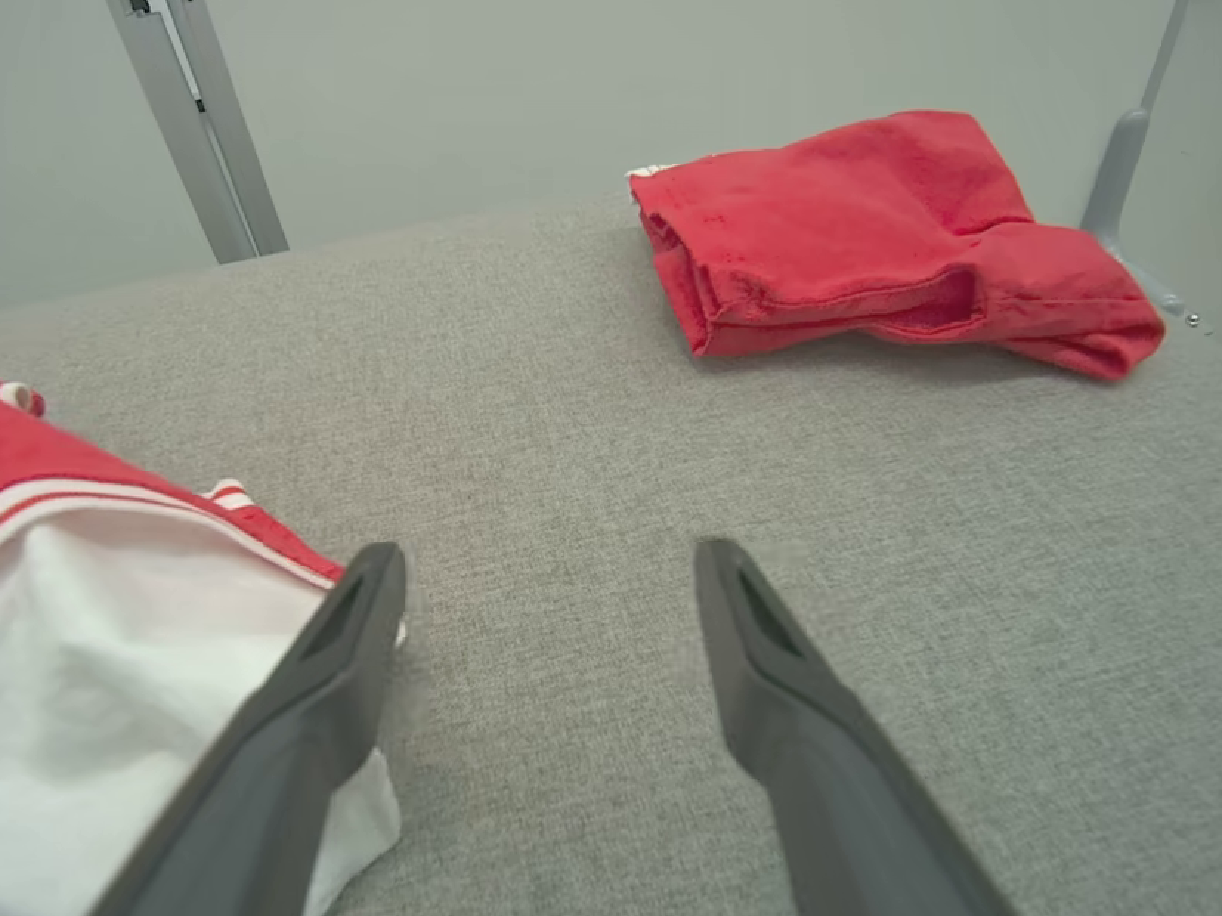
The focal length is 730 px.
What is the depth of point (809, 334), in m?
0.25
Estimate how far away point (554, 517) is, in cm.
21.4
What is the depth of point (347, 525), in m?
0.22
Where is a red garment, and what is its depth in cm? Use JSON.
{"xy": [860, 231], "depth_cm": 24.9}
